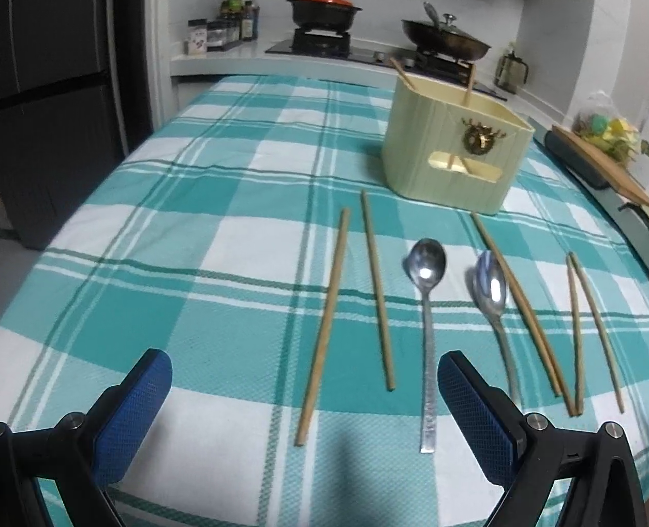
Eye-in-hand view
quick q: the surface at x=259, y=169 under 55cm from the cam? yes
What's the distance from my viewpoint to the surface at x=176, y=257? approx. 24.8cm
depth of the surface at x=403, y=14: approx. 99.4cm
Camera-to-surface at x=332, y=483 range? approx. 14.4cm
